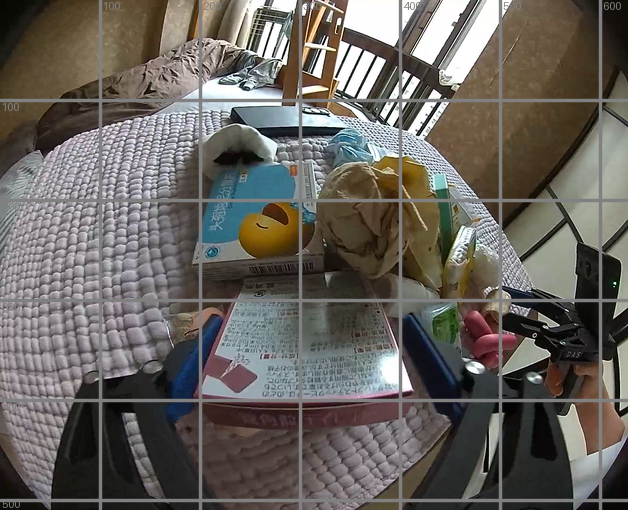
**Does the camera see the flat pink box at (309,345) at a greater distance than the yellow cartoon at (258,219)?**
No.

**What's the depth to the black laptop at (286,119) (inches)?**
10.8

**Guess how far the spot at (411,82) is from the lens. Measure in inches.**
51.9

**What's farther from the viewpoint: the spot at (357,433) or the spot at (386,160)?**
spot at (386,160)

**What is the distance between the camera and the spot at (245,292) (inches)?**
5.0

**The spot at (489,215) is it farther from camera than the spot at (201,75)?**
No.

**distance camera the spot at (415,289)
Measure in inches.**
6.4

